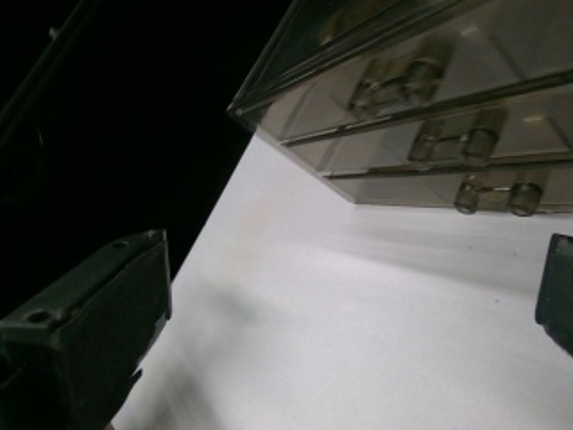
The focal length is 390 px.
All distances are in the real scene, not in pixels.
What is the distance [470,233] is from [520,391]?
0.072 m

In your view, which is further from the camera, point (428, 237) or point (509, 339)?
point (428, 237)

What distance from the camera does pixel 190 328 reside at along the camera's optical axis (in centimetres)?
39.9

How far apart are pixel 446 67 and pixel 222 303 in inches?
11.96

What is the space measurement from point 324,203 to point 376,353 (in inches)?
5.37

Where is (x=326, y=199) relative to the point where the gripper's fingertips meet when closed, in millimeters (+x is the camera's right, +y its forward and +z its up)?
(15, 189, 18)

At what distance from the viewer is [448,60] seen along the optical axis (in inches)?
4.15

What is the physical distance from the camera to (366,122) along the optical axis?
0.537ft

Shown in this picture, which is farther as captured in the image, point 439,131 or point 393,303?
point 393,303

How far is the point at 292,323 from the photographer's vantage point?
260 mm

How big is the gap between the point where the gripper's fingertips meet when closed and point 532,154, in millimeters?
73

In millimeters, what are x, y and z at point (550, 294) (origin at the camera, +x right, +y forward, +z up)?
(56, 79, -17)

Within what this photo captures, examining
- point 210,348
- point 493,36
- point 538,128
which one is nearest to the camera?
point 493,36

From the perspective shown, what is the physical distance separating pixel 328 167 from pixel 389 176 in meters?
0.043

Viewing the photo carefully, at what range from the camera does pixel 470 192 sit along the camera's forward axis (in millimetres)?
163

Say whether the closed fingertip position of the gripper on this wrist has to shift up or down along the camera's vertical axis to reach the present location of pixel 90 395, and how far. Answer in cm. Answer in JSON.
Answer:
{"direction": "down", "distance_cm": 2.2}

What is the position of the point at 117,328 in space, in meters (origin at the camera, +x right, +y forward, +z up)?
(-0.030, 0.072, -0.020)

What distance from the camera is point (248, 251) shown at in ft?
1.229

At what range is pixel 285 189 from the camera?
14.74 inches

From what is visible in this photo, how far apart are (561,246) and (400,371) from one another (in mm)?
119

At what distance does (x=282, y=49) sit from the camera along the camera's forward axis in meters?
0.210

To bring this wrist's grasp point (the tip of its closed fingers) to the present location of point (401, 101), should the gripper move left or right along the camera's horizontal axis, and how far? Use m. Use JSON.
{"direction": "right", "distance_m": 0.019}

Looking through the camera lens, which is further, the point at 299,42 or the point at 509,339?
the point at 299,42

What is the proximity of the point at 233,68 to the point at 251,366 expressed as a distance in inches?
41.53

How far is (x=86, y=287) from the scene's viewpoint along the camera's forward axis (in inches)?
2.66

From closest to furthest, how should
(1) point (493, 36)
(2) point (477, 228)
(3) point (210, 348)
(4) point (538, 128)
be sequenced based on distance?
(1) point (493, 36) < (4) point (538, 128) < (2) point (477, 228) < (3) point (210, 348)

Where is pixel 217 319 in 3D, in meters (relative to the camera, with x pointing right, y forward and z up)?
(-0.062, 0.359, -0.095)
